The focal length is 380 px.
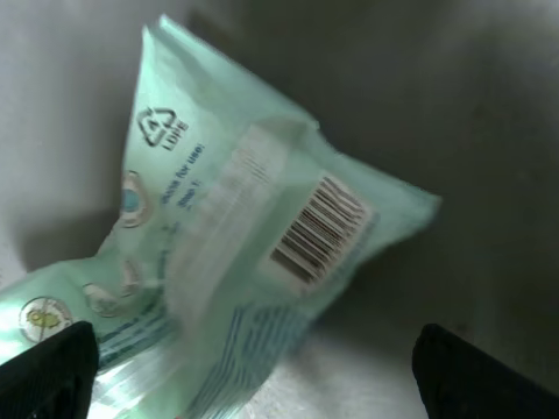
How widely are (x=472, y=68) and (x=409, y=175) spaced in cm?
3.4

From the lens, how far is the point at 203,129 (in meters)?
0.097

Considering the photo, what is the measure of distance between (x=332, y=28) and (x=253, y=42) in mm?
23

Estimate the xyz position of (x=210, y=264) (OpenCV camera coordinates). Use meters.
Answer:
(-0.018, 0.014, 0.094)

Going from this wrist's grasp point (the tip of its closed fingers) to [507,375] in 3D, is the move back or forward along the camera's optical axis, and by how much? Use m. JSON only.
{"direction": "back", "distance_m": 0.026}

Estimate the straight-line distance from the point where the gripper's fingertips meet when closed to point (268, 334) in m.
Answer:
0.005

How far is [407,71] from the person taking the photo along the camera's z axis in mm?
109

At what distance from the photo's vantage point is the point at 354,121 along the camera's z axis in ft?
0.361

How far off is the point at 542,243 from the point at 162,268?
0.338 feet

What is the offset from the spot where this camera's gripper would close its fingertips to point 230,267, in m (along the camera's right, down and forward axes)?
(-0.005, -0.020, -0.002)

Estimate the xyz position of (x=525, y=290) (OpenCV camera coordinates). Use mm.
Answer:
(67, 22, 108)

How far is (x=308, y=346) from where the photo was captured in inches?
4.40

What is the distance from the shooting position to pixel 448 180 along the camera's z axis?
0.356 ft

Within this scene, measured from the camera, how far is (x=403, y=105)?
0.359ft

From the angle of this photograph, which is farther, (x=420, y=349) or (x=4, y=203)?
(x=4, y=203)

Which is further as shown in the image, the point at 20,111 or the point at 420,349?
the point at 20,111

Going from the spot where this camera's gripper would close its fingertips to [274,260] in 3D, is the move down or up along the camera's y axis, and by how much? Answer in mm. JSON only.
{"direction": "up", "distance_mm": 22}

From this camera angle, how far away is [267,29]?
112 mm

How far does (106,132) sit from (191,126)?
0.037 meters

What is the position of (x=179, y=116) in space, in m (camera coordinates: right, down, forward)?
(-0.026, -0.024, 0.097)

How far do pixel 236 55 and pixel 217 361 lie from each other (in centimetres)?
8.6

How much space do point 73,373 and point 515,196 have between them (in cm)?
12.1

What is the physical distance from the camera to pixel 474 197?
108 mm

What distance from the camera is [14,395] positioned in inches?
2.44
